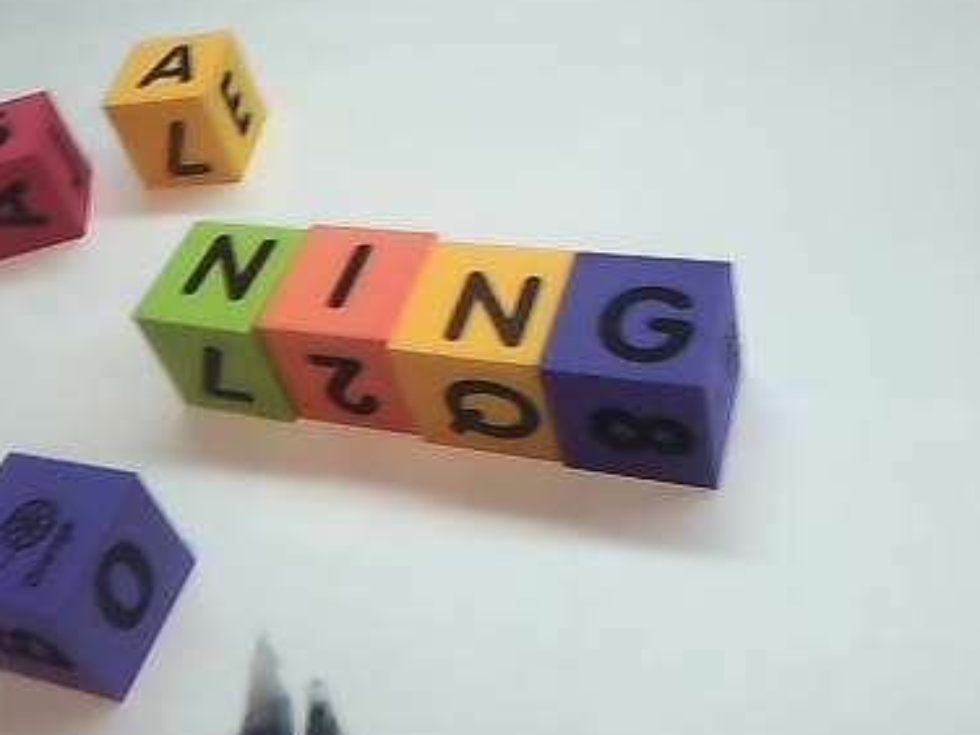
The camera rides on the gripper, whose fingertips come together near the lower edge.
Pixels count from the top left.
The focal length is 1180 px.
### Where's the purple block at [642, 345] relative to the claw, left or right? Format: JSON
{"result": "right"}

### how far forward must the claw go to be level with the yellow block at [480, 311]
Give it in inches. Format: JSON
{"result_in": 10.3}

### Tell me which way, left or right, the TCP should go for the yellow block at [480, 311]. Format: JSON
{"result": "right"}

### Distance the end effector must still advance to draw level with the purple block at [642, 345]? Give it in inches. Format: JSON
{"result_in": 9.2}

